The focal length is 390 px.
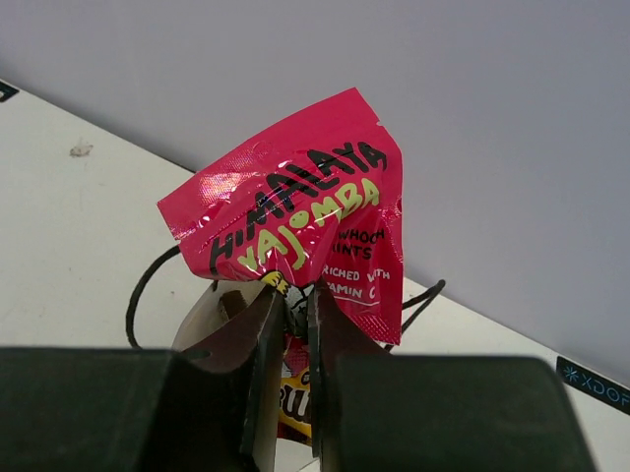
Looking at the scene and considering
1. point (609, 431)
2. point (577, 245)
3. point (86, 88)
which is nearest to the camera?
point (577, 245)

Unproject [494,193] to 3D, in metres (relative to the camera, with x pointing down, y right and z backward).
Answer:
(-0.047, 0.174, -0.373)

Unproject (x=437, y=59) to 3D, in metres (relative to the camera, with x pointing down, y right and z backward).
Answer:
(-0.144, 0.096, -0.302)

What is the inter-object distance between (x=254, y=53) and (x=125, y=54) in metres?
0.19

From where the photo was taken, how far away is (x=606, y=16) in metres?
0.24

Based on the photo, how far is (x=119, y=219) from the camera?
0.50 meters

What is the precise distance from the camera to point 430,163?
1.252 ft

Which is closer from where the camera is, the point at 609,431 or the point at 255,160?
the point at 255,160

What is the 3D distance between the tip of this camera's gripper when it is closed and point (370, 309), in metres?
0.03

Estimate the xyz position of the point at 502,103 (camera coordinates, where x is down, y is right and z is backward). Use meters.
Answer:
(-0.111, 0.150, -0.306)

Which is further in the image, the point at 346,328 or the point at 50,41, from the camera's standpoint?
the point at 50,41

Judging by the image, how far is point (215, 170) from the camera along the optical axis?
14.1 centimetres

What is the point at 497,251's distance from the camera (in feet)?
1.41

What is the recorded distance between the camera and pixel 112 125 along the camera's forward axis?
57.6 cm

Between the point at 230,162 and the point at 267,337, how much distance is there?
0.07 meters

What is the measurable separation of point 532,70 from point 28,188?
1.927 ft

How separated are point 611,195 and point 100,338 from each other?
52.1 centimetres

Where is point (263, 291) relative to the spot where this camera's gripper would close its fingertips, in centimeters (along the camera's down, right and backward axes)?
(-0.1, -1.0, 2.6)

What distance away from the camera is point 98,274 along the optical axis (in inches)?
18.15

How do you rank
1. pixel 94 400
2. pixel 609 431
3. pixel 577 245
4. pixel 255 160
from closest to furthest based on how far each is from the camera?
pixel 94 400
pixel 255 160
pixel 577 245
pixel 609 431

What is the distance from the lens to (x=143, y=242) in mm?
493

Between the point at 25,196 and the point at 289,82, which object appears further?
the point at 25,196

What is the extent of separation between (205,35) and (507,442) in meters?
0.43

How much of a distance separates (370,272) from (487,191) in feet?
0.92

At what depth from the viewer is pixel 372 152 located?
139 mm

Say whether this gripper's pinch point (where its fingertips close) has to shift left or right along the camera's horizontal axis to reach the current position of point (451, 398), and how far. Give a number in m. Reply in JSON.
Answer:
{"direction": "right", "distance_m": 0.018}

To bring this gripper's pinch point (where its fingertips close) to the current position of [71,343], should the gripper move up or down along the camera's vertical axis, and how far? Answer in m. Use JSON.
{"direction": "down", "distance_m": 0.095}
